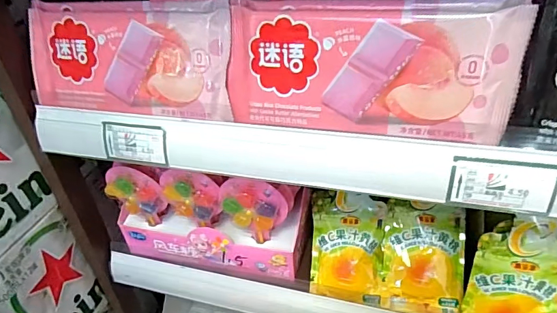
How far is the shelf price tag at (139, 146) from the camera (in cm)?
35.4
